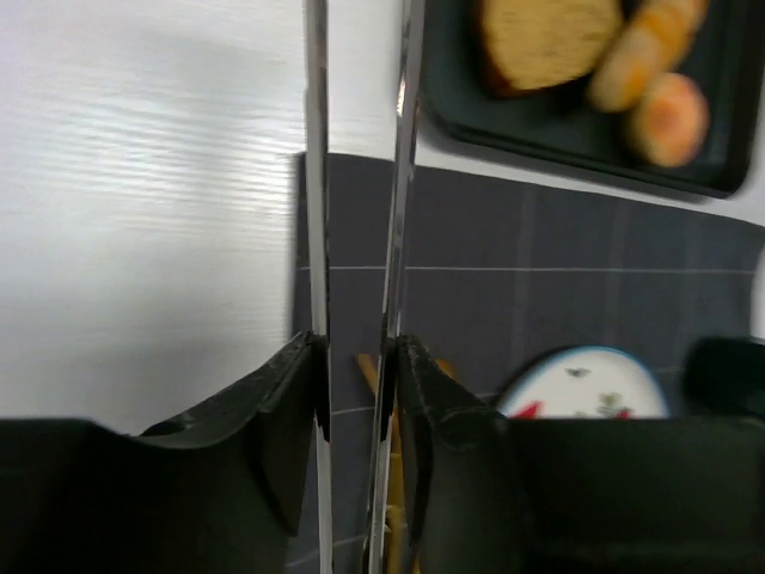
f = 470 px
For the small round orange bun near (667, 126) and the dark placemat near (524, 272), the object farther from the fingertips of the gripper is the small round orange bun.
For horizontal centring in the image, the black rectangular tray near (548, 124) has to move to the left.
In the image, the sideways direction away from the long striped golden bread roll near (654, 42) for the gripper is left.
